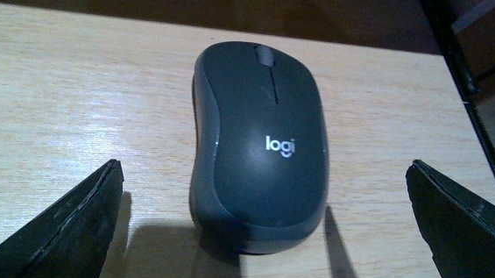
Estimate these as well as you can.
Depth comparison of the mouse and the pale wood shelf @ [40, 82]: the farther is the pale wood shelf.
The estimated length of the mouse is 8.1 centimetres.
The width of the mouse is 5.0 centimetres.
